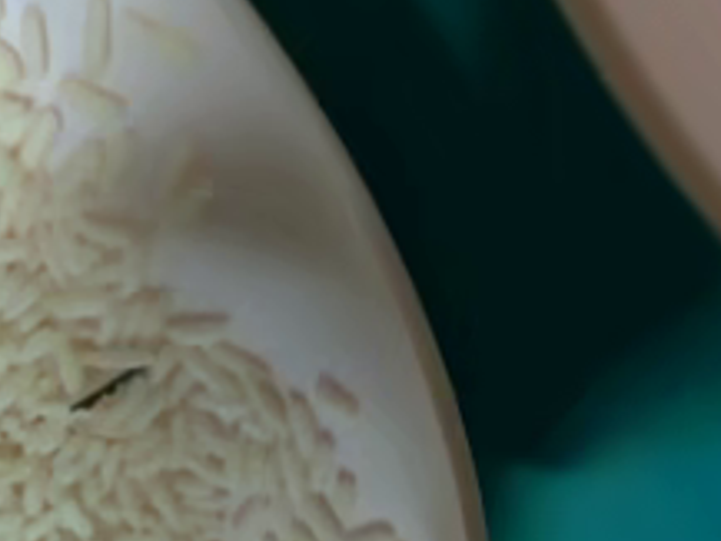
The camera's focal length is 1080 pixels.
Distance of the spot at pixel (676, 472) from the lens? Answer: 10.6cm
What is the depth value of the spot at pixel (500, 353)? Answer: 10.5cm
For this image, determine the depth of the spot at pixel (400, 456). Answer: 10.0cm
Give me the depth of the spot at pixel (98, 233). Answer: 9.9cm
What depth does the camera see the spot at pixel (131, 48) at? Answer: 9.2cm
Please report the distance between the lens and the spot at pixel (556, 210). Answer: 9.8cm
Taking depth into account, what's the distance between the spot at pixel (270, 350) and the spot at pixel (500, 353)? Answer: 2.2cm
